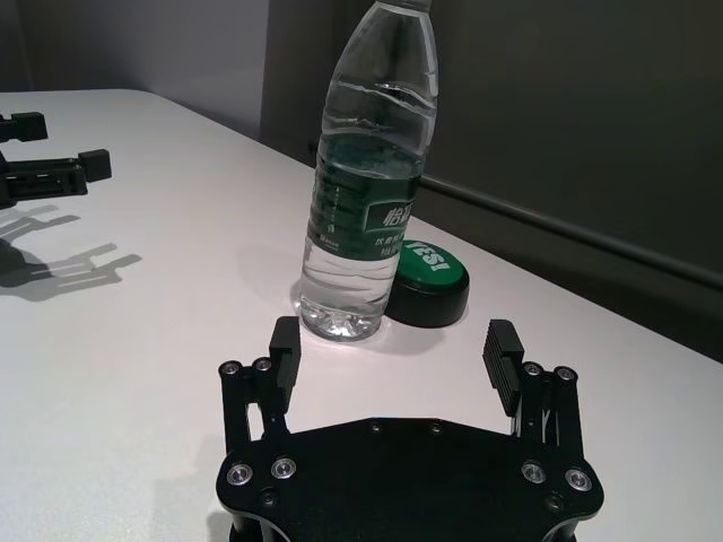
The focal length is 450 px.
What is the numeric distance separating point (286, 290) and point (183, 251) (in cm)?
9.5

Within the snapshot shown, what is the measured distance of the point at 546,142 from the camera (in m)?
0.830

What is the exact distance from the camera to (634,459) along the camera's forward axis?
0.905ft

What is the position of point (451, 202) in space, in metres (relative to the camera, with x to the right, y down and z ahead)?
(0.191, -0.161, 0.978)

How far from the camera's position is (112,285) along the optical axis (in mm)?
312

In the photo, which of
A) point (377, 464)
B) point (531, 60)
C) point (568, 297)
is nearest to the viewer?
point (377, 464)

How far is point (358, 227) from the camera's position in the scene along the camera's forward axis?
10.27 inches

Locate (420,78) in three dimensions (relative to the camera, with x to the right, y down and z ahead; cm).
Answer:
(2.9, -10.2, 22.9)

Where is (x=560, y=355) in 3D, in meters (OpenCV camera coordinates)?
(0.156, 0.063, 0.351)

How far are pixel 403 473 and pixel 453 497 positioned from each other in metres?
0.012

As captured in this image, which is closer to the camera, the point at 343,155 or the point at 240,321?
the point at 343,155

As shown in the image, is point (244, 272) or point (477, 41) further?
point (477, 41)

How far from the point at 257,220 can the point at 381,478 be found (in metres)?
0.367

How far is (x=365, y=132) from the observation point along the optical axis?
0.763ft

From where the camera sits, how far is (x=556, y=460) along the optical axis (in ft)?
0.345

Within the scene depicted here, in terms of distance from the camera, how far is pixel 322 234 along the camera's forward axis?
0.271 metres

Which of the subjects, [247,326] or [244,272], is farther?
[244,272]

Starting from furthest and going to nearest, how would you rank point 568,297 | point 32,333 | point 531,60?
point 531,60, point 568,297, point 32,333

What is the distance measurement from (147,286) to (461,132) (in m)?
0.741

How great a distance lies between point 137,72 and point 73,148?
0.289 metres

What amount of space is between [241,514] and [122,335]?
218mm

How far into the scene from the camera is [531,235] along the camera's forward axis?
3.044 ft

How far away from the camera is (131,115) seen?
0.611m
